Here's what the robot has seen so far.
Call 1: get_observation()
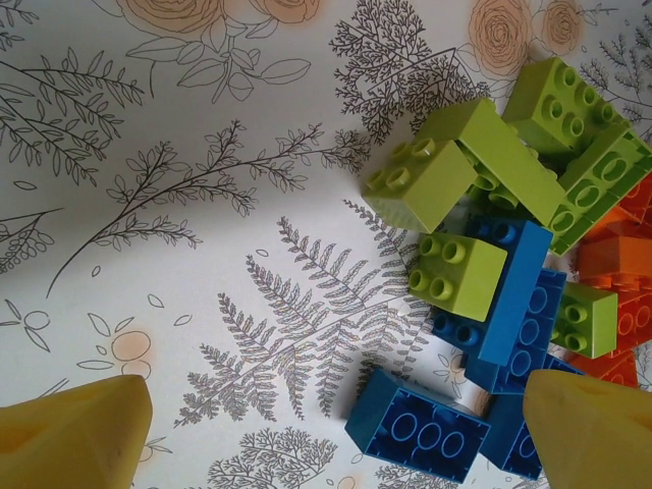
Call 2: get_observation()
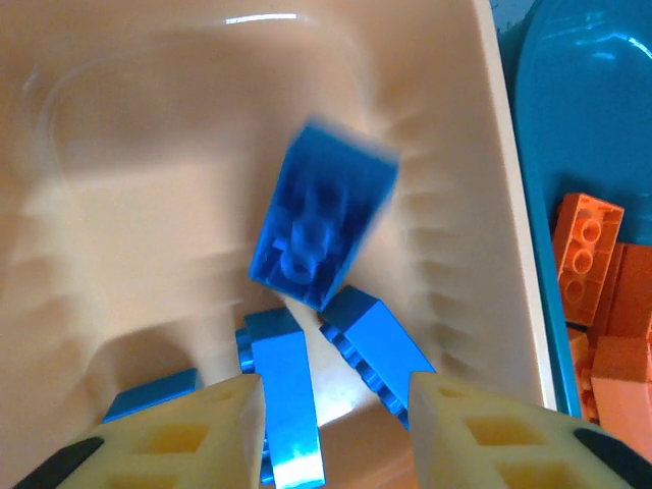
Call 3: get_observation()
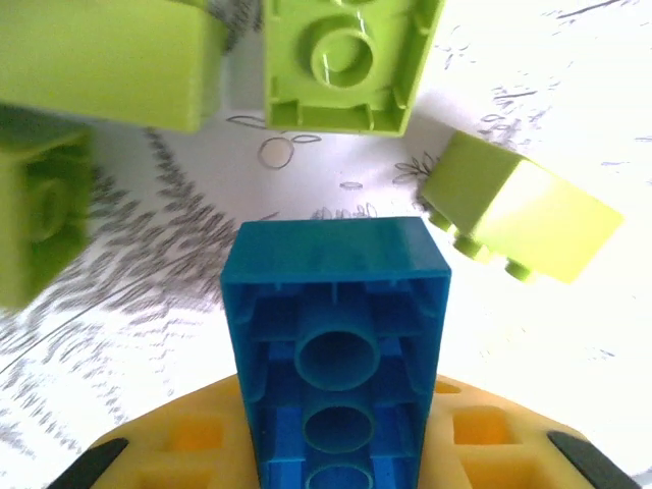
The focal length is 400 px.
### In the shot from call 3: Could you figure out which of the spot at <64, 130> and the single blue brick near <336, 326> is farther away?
The spot at <64, 130>.

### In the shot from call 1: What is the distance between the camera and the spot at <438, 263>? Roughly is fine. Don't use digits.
Seven inches.

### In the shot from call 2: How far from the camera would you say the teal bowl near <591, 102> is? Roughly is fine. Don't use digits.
Eight inches.

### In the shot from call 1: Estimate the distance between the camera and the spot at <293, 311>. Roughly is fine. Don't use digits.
Seven inches.

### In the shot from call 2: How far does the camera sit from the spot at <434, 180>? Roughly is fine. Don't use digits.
Six inches.

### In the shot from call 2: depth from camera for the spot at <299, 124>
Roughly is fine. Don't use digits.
Six inches.

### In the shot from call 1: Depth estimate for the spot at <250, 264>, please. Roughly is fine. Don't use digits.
Six inches.

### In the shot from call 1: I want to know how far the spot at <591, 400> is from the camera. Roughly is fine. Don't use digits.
Three inches.

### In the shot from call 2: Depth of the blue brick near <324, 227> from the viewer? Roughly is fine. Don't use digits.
Five inches.

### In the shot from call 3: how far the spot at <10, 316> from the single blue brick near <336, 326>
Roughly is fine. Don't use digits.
Four inches.

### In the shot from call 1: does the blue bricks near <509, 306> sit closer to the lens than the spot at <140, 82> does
No.

